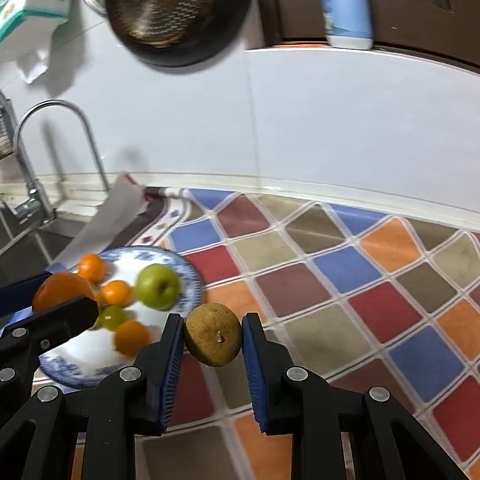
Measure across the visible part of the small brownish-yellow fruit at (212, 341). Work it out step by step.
Actual size ≈ 2.8 cm
Endpoints: (212, 302), (212, 367)
Apparent size = 367 − 302 = 65 px
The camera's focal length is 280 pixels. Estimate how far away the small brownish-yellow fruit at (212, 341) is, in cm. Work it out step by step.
Distance from the camera = focal length × actual size / apparent size = 280 × 2.8 / 65 = 12.1 cm
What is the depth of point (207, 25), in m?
0.258
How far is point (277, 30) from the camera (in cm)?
30.6
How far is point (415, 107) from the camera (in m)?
0.238
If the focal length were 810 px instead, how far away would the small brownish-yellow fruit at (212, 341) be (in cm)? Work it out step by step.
Distance from the camera = focal length × actual size / apparent size = 810 × 2.8 / 65 = 34.9 cm
